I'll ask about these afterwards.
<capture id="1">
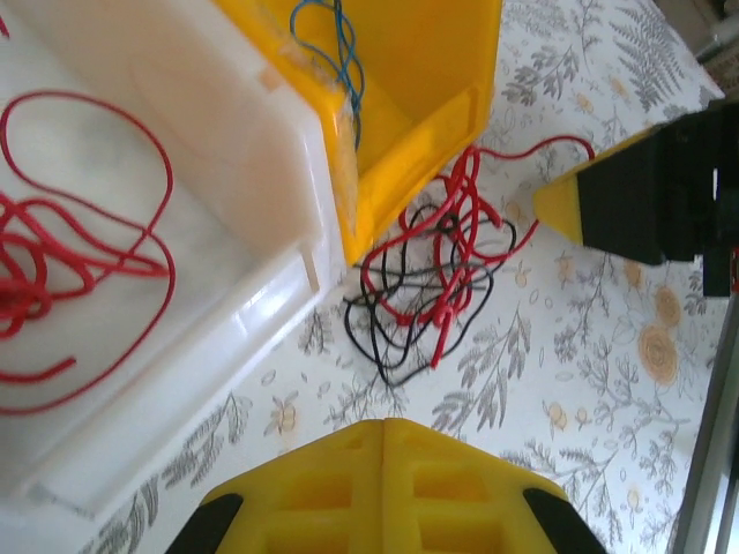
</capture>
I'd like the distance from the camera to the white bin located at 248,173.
144mm
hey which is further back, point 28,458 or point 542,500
point 28,458
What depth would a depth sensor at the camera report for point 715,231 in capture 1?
165mm
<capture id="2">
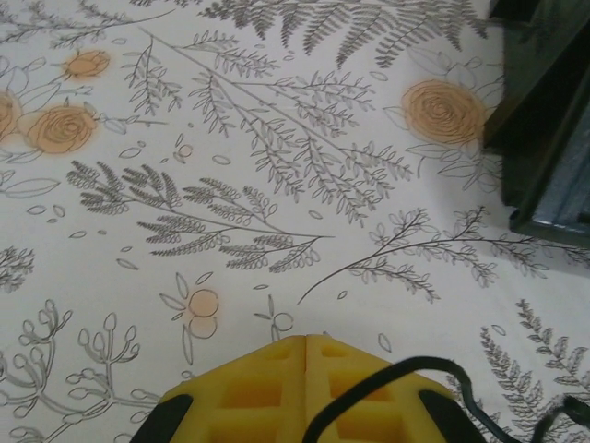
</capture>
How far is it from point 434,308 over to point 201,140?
118mm
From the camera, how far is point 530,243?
144mm
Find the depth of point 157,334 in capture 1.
160mm
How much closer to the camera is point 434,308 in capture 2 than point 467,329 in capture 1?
95mm
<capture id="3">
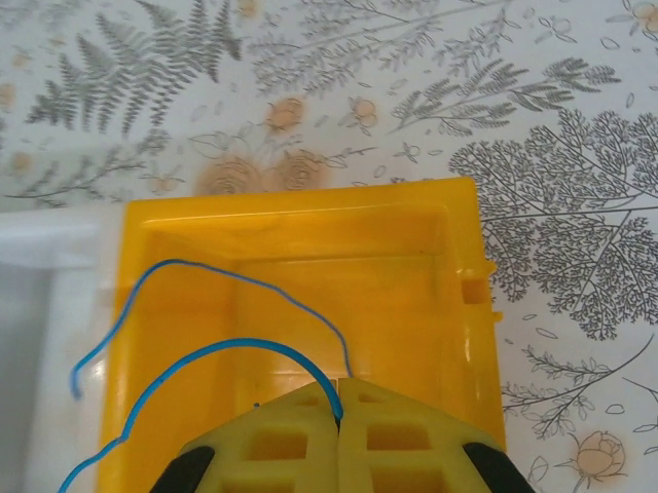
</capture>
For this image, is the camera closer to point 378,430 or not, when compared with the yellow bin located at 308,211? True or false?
true
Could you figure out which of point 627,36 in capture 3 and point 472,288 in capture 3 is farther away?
point 627,36 in capture 3
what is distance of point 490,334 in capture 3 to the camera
113mm
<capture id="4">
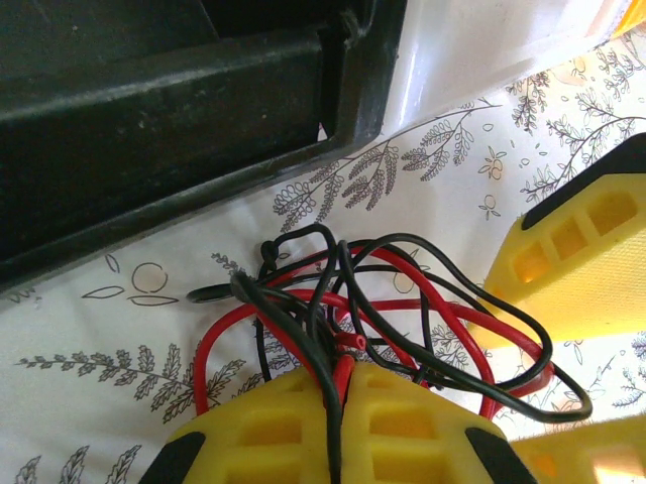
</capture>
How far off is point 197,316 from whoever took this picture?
94mm
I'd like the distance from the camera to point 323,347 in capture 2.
83mm
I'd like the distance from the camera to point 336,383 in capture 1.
188mm
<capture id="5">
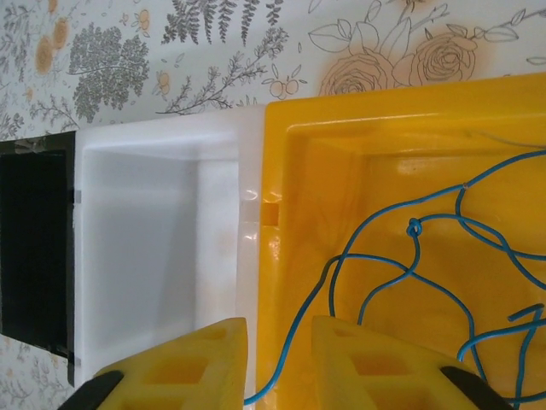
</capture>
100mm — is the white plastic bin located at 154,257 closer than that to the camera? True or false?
false
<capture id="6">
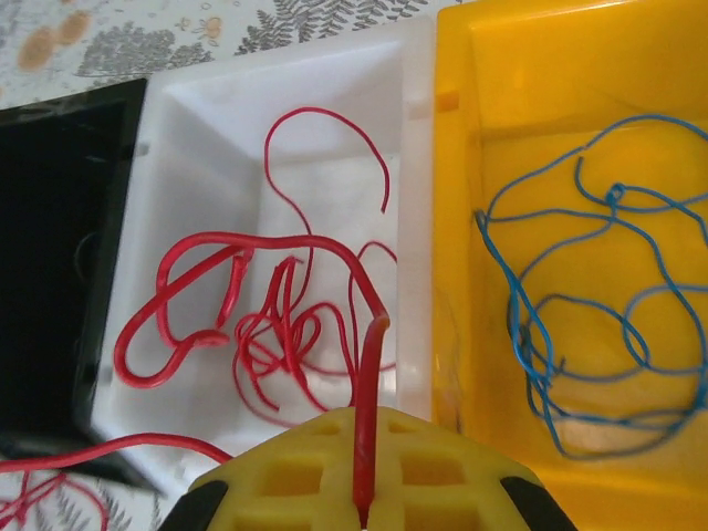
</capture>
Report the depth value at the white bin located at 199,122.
186mm
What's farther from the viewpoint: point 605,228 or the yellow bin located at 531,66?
point 605,228
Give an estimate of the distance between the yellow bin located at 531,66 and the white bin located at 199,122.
134mm
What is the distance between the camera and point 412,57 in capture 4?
76mm
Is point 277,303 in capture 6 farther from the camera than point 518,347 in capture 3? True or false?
true
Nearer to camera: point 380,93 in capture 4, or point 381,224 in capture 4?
point 380,93 in capture 4
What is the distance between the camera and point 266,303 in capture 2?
130mm
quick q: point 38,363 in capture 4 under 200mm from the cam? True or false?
true
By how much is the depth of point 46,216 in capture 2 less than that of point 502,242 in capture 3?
48mm
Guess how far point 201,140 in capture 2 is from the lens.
158mm
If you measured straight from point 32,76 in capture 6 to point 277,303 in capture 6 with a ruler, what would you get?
311mm
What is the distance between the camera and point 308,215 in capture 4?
111mm
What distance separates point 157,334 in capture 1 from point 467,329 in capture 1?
141mm
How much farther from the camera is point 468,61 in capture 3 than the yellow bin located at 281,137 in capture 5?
109mm
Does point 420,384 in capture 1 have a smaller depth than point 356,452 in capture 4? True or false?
false
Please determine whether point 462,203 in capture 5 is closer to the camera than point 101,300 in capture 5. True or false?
true
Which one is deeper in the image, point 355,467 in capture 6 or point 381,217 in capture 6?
point 381,217 in capture 6
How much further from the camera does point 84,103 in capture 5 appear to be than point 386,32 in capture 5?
157mm
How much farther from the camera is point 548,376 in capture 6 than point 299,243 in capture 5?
63mm
